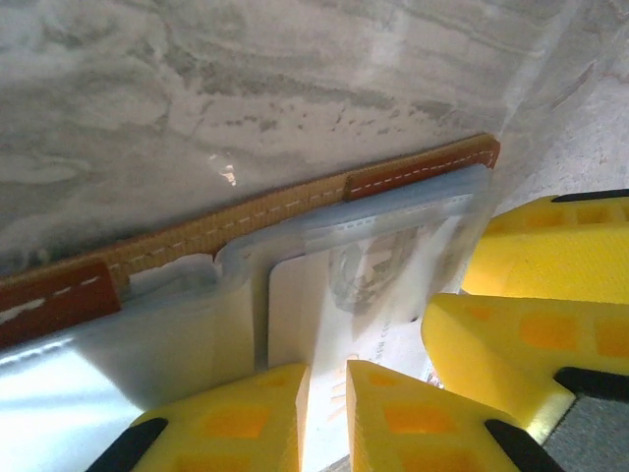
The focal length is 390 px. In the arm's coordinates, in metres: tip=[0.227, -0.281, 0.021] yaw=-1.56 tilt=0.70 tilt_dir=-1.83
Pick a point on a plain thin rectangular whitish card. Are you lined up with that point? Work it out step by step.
Plain thin rectangular whitish card: pixel (291, 305)
Going straight down, the gripper lands at: (322, 379)
Offset right in the picture ≈ -0.007 m
Offset up in the picture ≈ 0.028 m
Picture right, in the arm's axes = (cos(yaw), sin(yaw)) = (cos(-1.56), sin(-1.56)) = (0.011, -1.000)
Picture up, in the arm's axes = (-sin(yaw), cos(yaw)) = (1.000, 0.011)
Move = offset right · picture right + offset up · picture up = -0.007 · (0.011, -1.000) + 0.028 · (1.000, 0.011) = (0.028, 0.007) m
Goal = tip + move = (0.227, -0.281) + (0.028, 0.007) = (0.255, -0.274) m
Length of the move = √(0.028² + 0.007²) = 0.029 m
Lined up (within 0.02 m)? 0.029 ≥ 0.02, so no
